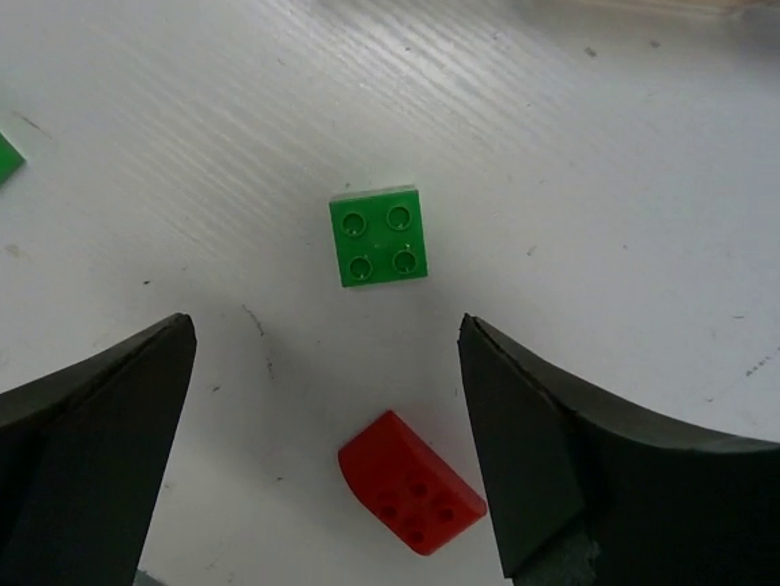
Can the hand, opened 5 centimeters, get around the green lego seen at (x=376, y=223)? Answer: Yes
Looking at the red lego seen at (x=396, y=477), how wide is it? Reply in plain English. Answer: Somewhere near 3.5 centimeters.
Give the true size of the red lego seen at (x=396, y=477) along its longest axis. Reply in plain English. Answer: It's about 5.7 centimeters long.
